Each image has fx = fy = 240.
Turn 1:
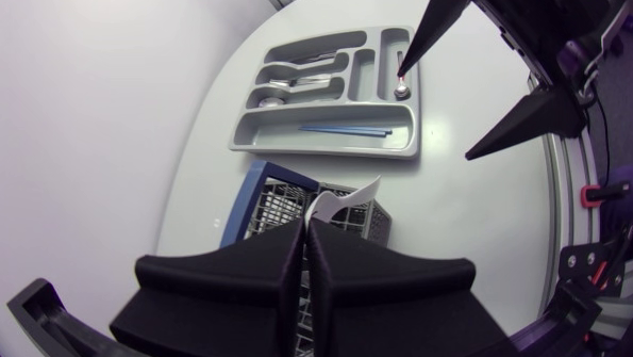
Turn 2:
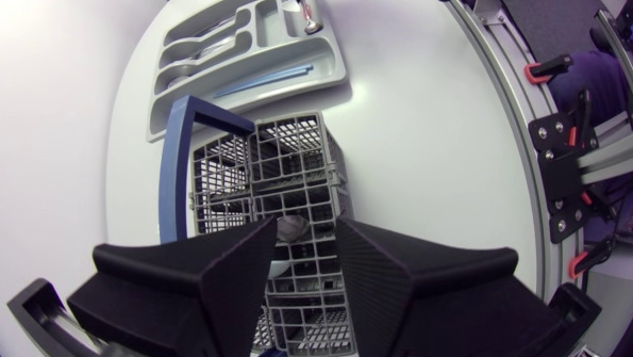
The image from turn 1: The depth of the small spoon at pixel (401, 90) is 37.8 cm.
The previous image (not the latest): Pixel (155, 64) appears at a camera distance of 55.7 cm.
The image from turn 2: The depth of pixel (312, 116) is 20.5 cm.
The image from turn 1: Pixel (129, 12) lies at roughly 42.2 cm from the camera.
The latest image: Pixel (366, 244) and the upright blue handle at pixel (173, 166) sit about 10.6 cm from each other.
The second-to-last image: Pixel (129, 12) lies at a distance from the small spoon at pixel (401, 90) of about 78.2 cm.
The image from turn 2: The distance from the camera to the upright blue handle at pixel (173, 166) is 11.6 cm.
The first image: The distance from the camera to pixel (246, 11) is 85.2 cm.
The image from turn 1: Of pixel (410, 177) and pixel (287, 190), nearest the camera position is pixel (287, 190).
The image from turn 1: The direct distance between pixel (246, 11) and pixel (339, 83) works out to 79.6 cm.
